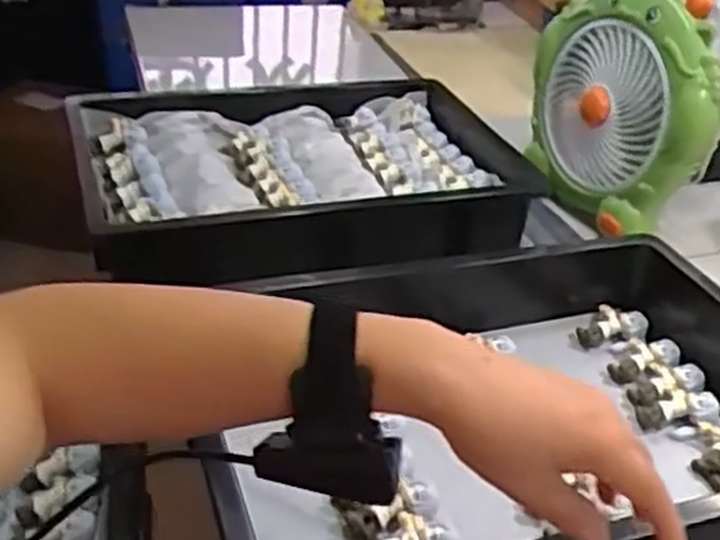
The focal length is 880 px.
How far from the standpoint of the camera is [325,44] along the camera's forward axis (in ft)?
6.91

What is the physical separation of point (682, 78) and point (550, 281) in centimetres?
23.6

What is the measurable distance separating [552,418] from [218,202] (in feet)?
1.96

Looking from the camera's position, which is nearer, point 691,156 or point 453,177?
point 691,156

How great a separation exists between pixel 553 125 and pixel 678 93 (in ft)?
0.80

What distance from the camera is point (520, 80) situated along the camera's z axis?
1.47 meters

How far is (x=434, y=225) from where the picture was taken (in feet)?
2.89

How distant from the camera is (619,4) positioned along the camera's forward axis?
3.101 feet

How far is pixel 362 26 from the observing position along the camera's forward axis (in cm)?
200.7

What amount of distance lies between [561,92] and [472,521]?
64.0 cm

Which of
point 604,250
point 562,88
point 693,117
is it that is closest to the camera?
point 604,250

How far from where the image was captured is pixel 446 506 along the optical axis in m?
0.61

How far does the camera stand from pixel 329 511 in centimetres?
59.5

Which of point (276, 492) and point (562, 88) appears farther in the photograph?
point (562, 88)

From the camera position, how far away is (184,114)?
1127 mm

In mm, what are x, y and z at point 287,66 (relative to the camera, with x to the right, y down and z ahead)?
(-182, -511, 2224)

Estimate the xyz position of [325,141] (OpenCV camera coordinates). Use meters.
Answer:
(-0.042, -0.156, 1.073)

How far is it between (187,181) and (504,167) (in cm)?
35.6

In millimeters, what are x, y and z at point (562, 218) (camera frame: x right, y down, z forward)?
(235, -59, 1015)

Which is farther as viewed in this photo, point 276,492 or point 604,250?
point 604,250

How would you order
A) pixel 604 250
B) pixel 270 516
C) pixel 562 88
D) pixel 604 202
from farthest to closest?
pixel 562 88 → pixel 604 202 → pixel 604 250 → pixel 270 516

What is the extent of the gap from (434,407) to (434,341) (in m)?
0.03

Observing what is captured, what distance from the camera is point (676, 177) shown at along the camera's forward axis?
923mm
